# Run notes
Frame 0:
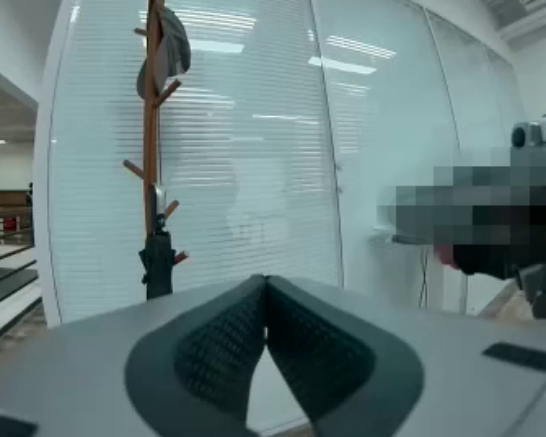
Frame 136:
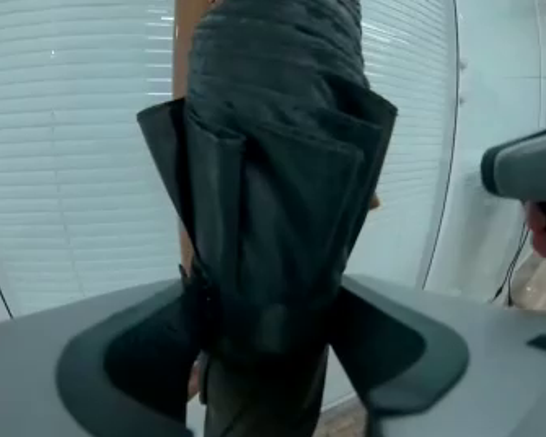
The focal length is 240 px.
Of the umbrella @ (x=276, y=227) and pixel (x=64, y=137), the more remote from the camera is pixel (x=64, y=137).
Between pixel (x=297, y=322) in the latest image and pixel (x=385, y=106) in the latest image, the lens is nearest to pixel (x=385, y=106) in the latest image.
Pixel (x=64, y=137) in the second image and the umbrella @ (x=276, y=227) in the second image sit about 38 cm from each other.
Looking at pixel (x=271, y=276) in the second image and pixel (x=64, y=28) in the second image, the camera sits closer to pixel (x=271, y=276) in the second image.
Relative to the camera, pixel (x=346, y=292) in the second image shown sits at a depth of 9 cm.
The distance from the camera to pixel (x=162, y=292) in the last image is 9 cm.
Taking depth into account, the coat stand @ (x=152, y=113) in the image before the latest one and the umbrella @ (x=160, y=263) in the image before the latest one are 33 cm apart.
